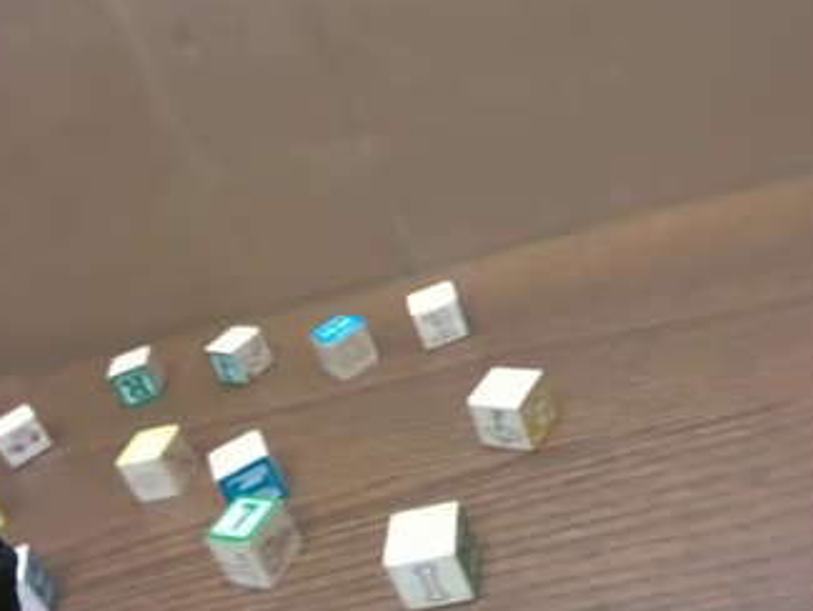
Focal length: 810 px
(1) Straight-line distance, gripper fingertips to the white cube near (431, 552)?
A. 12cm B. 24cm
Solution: B
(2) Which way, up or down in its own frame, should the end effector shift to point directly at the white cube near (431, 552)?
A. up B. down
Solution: B
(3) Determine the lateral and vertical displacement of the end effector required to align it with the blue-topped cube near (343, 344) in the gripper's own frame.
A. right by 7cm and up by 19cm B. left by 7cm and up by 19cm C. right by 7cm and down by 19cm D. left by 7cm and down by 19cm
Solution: D
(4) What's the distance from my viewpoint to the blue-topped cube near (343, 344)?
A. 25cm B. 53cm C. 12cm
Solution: B
